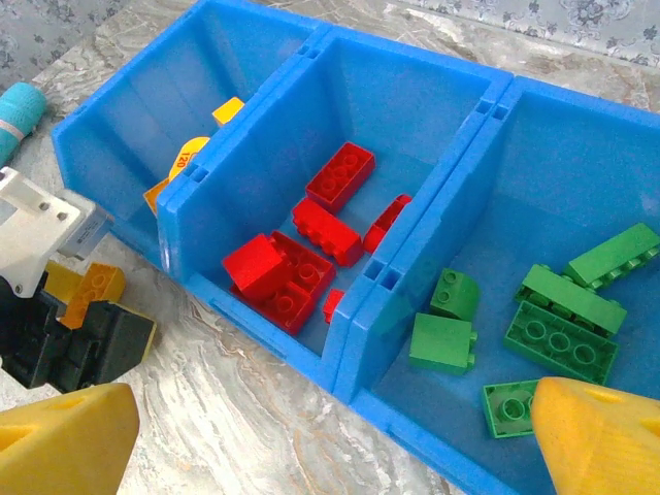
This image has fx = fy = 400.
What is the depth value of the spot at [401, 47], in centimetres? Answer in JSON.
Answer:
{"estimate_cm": 30}
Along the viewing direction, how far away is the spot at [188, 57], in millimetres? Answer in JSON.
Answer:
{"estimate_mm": 398}
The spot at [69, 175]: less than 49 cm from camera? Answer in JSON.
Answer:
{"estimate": true}
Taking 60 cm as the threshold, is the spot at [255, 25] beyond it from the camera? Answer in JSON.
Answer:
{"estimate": false}
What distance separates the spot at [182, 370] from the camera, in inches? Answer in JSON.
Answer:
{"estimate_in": 13}
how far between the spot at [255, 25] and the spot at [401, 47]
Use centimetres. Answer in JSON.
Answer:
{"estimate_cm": 15}
